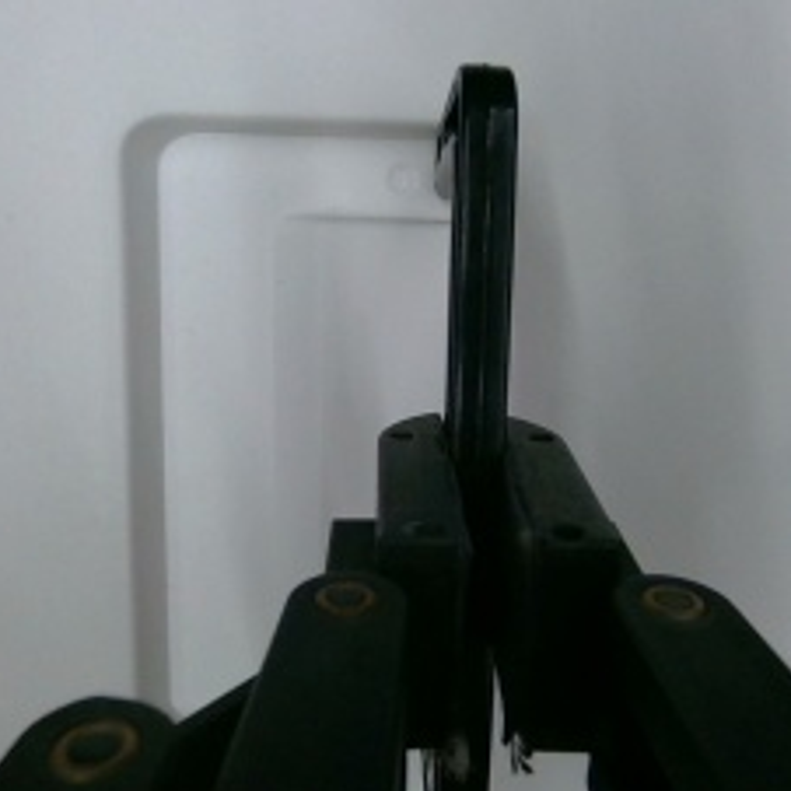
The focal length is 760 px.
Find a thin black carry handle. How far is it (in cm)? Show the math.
Pixel: (477, 124)
Edge pixels: (477, 68), (477, 481)
Size in pixels = 481 - 68 = 413 px
True size: about 4.8 cm
Distance = focal length * true size / size in pixels = 760 * 4.8 / 413 = 8.8 cm
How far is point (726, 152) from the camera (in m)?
0.157
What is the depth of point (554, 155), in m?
0.156
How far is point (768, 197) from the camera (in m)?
0.160
